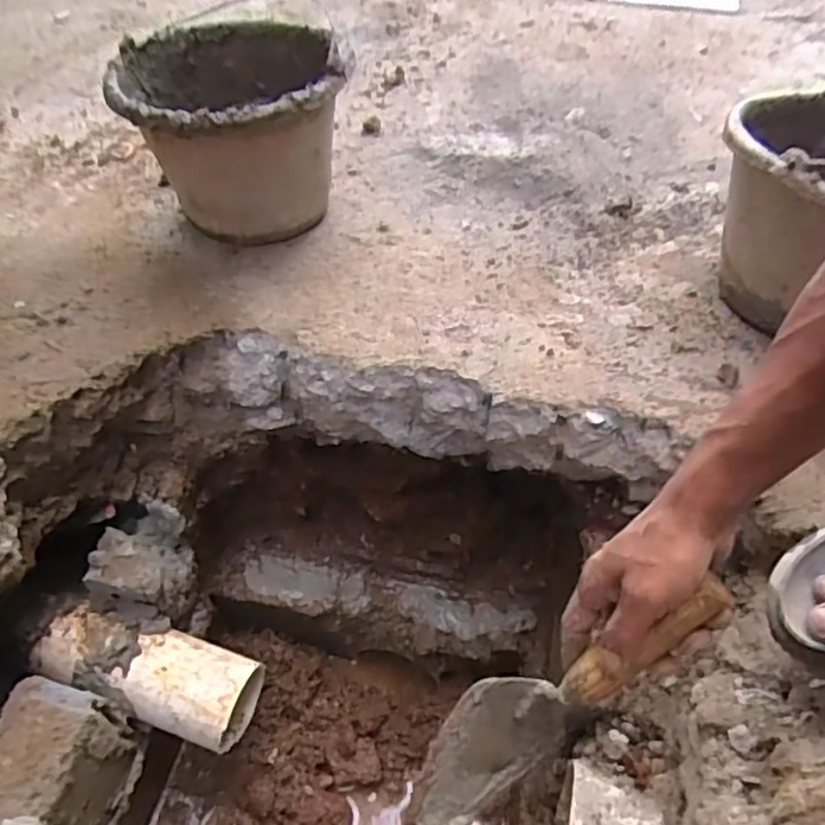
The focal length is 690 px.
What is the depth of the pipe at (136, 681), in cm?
68.8
